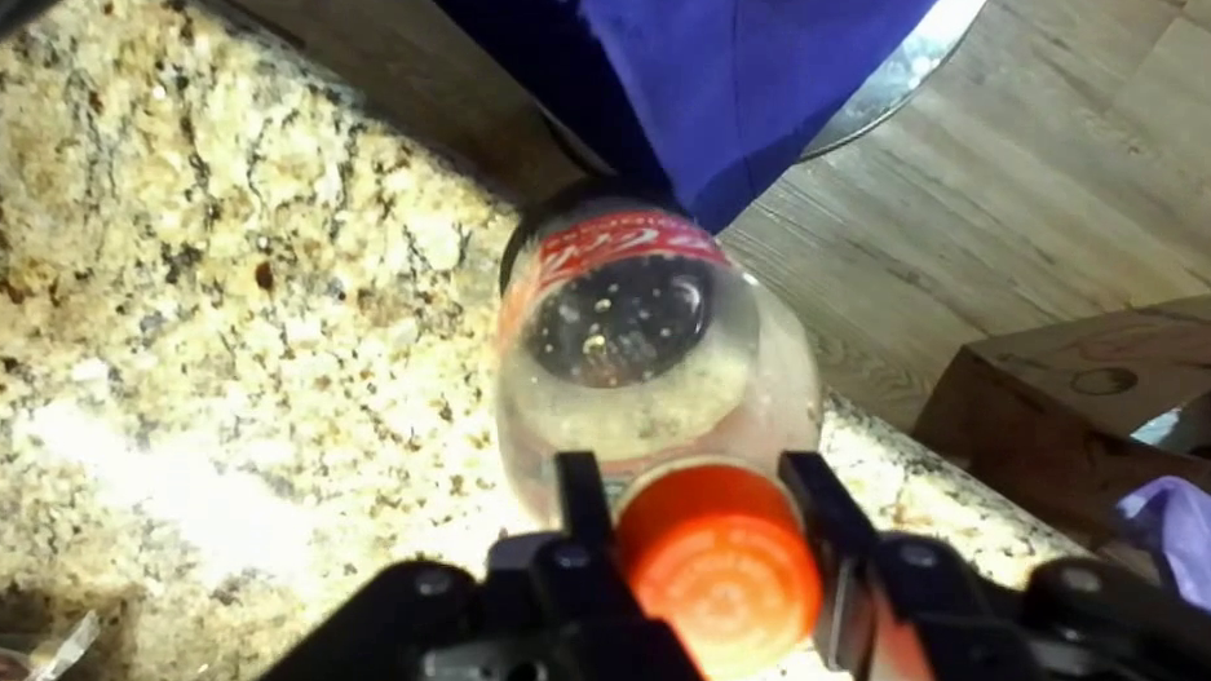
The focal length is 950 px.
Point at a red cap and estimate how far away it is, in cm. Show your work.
Pixel: (710, 540)
Edge pixels: (679, 469), (762, 669)
Span in the image = √((762 − 679)² + (669 − 469)²) = 217 px
Physical span ≈ 3.3 cm
Depth = focal length × physical span / span in the image = 950 × 3.3 / 217 = 14.4 cm
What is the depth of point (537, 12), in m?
0.459
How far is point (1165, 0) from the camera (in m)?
1.085
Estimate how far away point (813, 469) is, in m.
0.160
